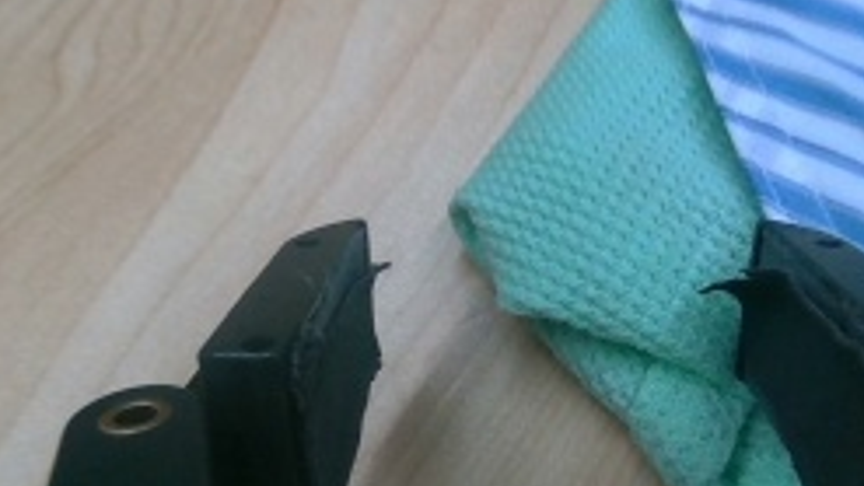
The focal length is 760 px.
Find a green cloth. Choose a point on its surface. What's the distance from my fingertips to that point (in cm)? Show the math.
Where the fingertips would meet: pixel (575, 304), depth ~ 11.2 cm
Green cloth: pixel (603, 211), depth ~ 10.1 cm
Forward = object depth - fingertip depth = 10.1 - 11.2 = -1.1 cm
Right of the fingertips ~ 0.3 cm
Down from the fingertips ~ -1.3 cm
Total distance = sqrt(forward**2 + right**2 + down**2) = sqrt((-1.1)**2 + 0.3**2 + (-1.3)**2) = 1.7 cm
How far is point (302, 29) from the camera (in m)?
0.151
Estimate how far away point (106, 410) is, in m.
0.070
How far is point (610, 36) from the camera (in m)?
0.117
